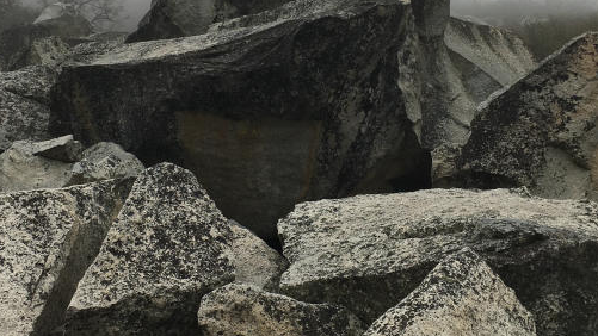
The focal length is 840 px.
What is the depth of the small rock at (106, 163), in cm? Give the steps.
Edges: (68, 178), (144, 169)
True span ≈ 39.1 cm
Apparent span = √((144 - 68)² + (178 - 169)²) = 77 px
Distance from the camera = focal length × true span / apparent span = 840 × 39.1 / 77 = 426.5 cm
